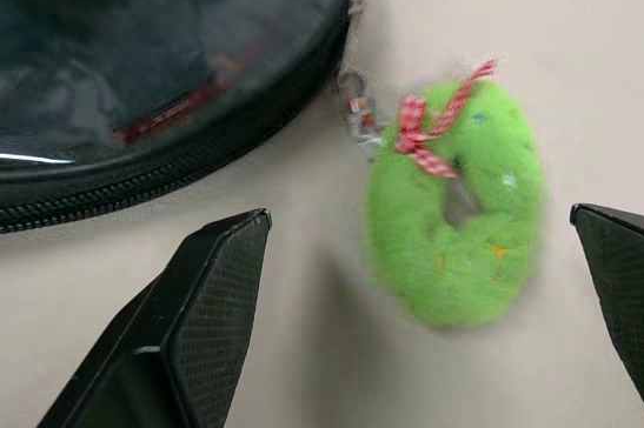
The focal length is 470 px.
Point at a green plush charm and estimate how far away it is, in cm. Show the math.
Location: (456, 176)
Opposite edges: (439, 326), (467, 80)
Size in pixels = sqrt((467 - 439)^2 + (326 - 80)^2) = 248 px
Actual size ≈ 8.2 cm
Distance = focal length * actual size / size in pixels = 470 * 8.2 / 248 = 15.5 cm
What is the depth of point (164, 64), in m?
0.133
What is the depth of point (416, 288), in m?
0.130
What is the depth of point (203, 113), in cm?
12.7
